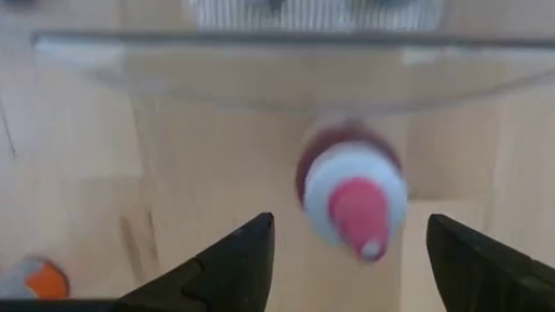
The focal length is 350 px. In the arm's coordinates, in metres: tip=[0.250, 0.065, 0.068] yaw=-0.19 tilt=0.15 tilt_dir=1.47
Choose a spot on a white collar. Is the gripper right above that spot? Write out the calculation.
White collar: pixel (320, 192)
Going straight down, the gripper lands at: (338, 184)
Error right in the image ≈ -0.010 m
Error up in the image ≈ 0.019 m (measured parallel to the ground, though from here the point appears below the landing spot)
Image right, in the arm's axes = (cos(yaw), sin(yaw)) = (cos(-0.19), sin(-0.19)) = (0.982, -0.189)
Image up, in the arm's axes = (-sin(yaw), cos(yaw)) = (0.189, 0.982)
Move = error right * image right + error up * image up = -0.010 * (0.982, -0.189) + 0.019 * (0.189, 0.982) = (-0.006, 0.021) m
New position = tip + move = (0.250, 0.065) + (-0.006, 0.021) = (0.244, 0.086) m
Distance to move = sqrt((-0.006)^2 + 0.021^2) = 0.022 m
Lined up (within 0.02 m)? 0.022 >= 0.02, so no
